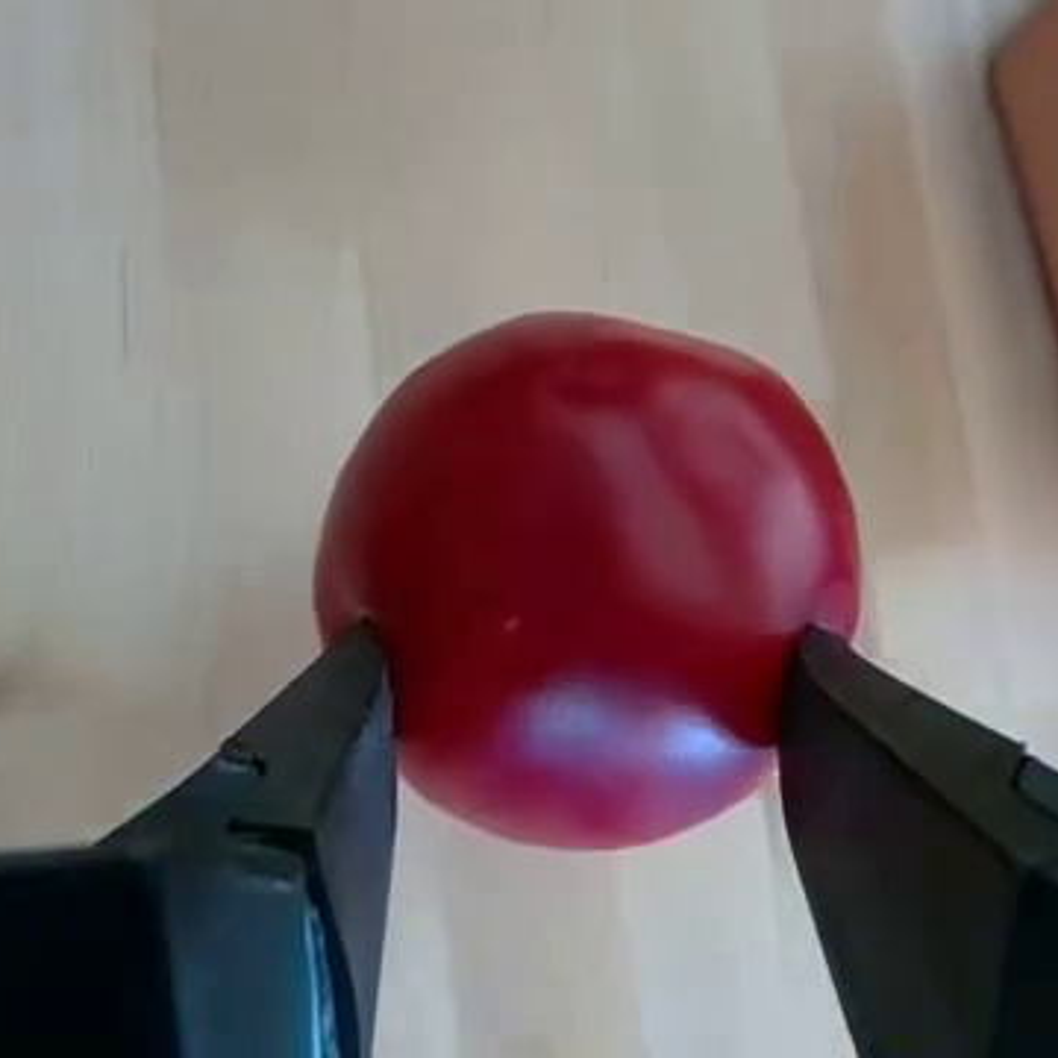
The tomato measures 5.4 centimetres across.
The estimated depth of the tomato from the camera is 9.7 centimetres.
